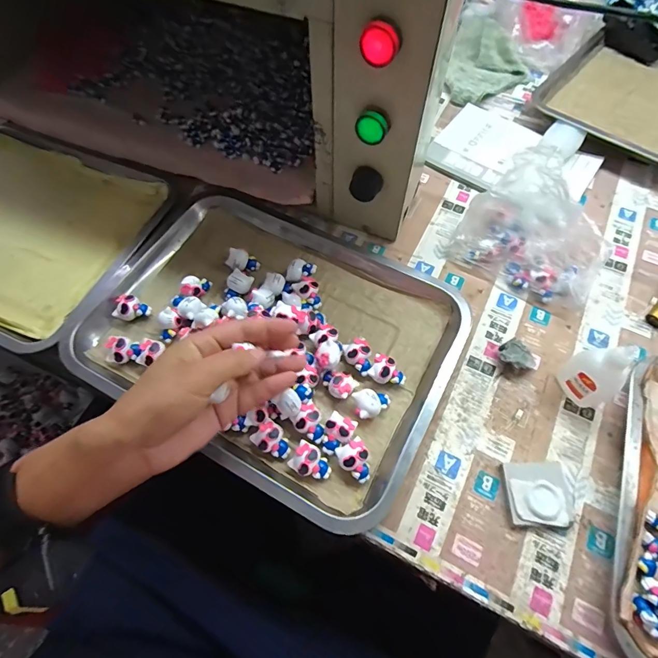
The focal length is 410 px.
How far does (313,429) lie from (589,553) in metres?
0.24

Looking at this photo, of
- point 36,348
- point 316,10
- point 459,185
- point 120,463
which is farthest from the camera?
point 459,185

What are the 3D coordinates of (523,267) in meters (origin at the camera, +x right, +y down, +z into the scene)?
(0.212, -0.067, 0.446)

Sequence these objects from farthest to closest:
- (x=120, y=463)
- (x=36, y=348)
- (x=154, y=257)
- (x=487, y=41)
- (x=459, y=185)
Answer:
(x=487, y=41) > (x=459, y=185) > (x=154, y=257) > (x=36, y=348) > (x=120, y=463)

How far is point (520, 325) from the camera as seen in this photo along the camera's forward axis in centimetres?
42.7

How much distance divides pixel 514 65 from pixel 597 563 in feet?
2.13

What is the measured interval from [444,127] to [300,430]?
18.23 inches

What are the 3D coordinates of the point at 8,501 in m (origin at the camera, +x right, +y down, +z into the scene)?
(-0.208, 0.112, 0.265)

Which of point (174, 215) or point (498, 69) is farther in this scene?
point (498, 69)

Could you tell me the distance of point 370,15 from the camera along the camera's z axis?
0.952 feet

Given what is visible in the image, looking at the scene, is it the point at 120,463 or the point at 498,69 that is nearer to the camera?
the point at 120,463

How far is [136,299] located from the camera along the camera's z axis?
424mm

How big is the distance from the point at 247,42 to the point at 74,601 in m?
0.73

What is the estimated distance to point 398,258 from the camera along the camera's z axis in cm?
46.8

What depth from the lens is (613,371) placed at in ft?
1.10

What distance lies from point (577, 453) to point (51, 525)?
1.379 ft

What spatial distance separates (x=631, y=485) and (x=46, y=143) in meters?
0.75

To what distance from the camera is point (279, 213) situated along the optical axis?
1.592 ft

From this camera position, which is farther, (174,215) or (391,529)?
(174,215)

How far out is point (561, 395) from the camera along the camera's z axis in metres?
0.39

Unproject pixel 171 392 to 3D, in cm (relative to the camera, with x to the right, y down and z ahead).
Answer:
(-10.3, 4.2, 26.7)

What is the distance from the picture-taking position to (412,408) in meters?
0.38

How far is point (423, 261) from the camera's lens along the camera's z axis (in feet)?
1.53
